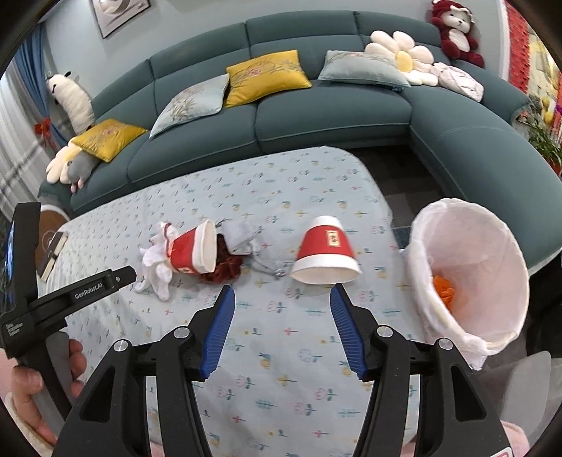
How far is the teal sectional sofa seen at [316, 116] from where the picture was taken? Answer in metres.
Around 0.761 metres

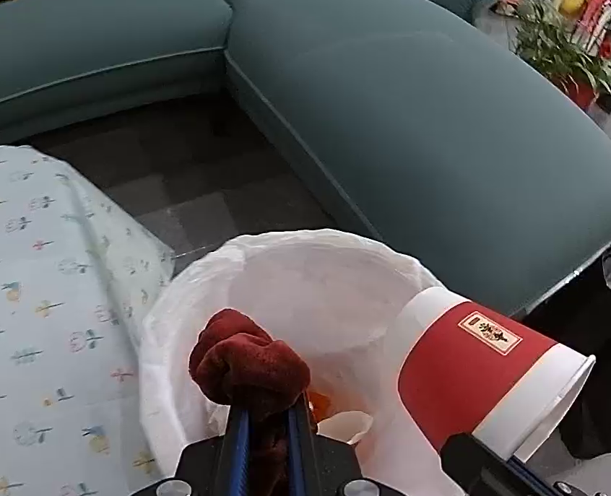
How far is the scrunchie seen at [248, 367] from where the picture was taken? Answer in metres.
Around 0.107 metres

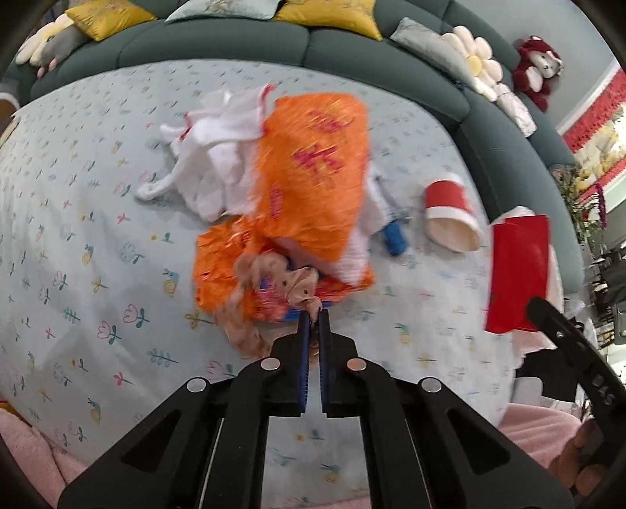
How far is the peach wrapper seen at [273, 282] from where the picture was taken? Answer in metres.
Around 0.149 metres

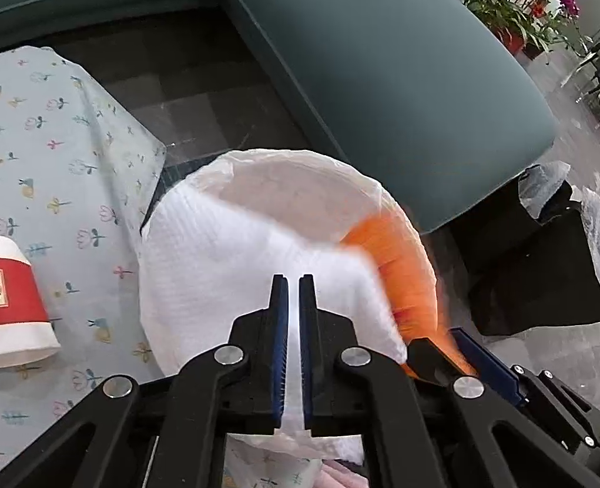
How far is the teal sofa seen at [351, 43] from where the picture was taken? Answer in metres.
Around 0.540 metres

